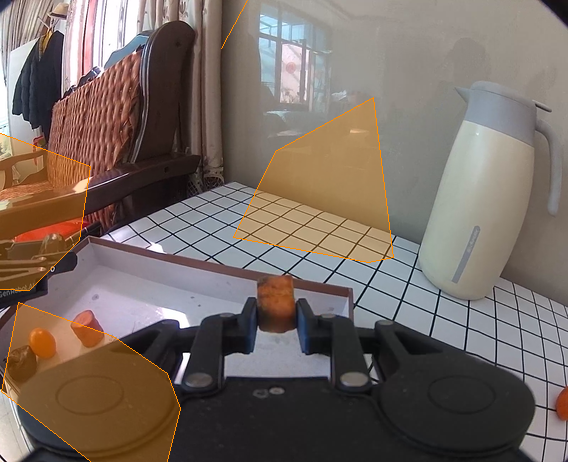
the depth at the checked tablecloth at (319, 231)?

Roughly 16.8 inches.

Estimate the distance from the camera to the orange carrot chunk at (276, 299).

Roughly 5.3 inches.

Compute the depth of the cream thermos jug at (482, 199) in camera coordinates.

Roughly 9.1 inches.

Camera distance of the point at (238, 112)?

Roughly 22.0 inches.

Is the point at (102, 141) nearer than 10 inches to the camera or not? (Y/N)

N.

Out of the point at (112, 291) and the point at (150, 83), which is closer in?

The point at (112, 291).

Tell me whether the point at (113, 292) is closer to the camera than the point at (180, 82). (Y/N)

Y.

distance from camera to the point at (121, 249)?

Roughly 11.1 inches.

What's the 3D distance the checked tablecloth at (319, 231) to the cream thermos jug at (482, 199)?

Roughly 10.1 inches.

